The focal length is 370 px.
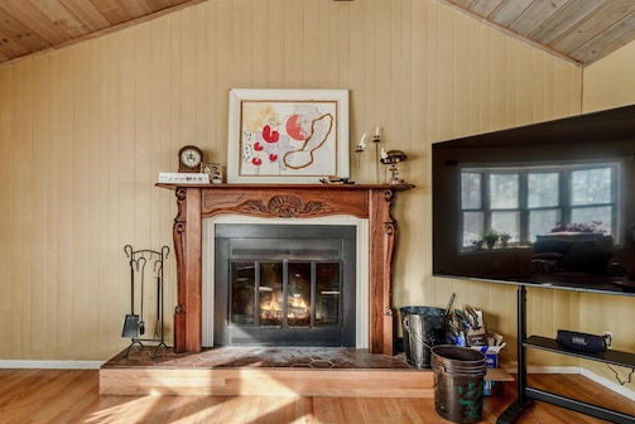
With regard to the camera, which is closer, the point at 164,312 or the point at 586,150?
the point at 586,150

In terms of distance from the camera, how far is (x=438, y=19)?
10.3ft

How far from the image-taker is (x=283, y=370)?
2544 millimetres

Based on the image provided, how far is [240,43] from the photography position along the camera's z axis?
9.93 ft

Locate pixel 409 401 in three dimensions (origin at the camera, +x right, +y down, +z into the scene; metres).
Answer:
(0.61, 1.27, 2.52)

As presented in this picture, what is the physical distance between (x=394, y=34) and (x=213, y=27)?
148 centimetres

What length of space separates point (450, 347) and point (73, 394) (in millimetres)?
2599

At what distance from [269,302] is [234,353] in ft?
1.56

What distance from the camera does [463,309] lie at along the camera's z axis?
3.04 metres

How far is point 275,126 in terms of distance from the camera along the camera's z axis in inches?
118

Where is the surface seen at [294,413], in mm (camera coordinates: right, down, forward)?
(-147, 1262, 2298)

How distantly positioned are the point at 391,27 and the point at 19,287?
3708mm

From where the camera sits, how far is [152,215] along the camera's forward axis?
294 cm

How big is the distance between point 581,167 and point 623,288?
0.68 meters

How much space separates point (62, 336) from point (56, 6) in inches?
97.8

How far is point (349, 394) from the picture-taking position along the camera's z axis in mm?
2544

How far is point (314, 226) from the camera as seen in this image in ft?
9.85

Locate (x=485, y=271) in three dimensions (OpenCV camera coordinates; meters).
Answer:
(1.10, 0.40, 2.54)

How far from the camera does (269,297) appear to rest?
2987 mm

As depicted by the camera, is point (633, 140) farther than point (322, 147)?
No

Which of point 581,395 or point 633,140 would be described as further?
point 581,395

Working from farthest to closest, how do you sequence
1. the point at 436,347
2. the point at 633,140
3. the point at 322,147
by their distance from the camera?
the point at 322,147
the point at 436,347
the point at 633,140

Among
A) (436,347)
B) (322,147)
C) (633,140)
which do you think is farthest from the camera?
(322,147)
